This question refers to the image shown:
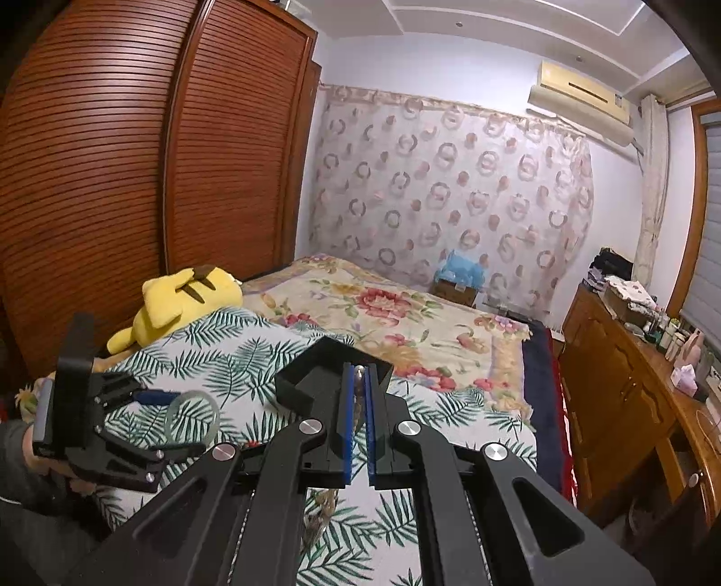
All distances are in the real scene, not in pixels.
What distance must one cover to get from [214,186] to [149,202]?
0.296 m

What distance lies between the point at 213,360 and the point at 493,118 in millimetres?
2236

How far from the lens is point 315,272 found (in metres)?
1.469

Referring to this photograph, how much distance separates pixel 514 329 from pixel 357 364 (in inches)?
46.66

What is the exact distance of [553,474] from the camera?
1.770 ft

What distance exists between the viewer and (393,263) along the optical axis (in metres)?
2.299

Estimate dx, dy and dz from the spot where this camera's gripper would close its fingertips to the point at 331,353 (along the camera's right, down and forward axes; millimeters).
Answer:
(-48, 45, 325)

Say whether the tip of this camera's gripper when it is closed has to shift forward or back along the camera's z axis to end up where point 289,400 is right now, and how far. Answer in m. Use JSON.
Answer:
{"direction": "forward", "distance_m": 0.230}

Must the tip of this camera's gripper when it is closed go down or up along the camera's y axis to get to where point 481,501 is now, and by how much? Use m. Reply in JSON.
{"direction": "down", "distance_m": 0.016}

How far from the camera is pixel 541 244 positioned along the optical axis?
1730 mm

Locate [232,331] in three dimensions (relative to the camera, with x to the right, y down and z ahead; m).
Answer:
(-0.255, 0.055, 0.513)

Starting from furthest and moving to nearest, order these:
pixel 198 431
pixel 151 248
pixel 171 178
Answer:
pixel 151 248, pixel 171 178, pixel 198 431

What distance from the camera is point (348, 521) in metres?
0.236

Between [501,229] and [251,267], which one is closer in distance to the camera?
[251,267]

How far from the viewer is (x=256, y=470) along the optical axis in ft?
0.208

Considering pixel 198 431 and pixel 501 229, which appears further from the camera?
pixel 501 229

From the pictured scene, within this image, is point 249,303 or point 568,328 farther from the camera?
point 568,328

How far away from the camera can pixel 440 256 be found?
6.993ft

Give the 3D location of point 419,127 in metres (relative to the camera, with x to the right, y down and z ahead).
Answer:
(0.461, -1.362, 1.801)

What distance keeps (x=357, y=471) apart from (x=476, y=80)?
2421mm

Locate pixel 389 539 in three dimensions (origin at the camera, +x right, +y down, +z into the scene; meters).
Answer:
(0.032, 0.255, 0.219)

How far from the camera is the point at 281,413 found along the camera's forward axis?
0.364 meters

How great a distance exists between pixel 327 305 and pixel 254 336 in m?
0.734

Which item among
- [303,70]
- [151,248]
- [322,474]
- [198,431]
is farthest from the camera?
[303,70]

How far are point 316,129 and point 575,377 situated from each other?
281.8 cm

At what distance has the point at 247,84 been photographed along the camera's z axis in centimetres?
82.8

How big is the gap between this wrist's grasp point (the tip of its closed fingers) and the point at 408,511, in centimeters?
24.5
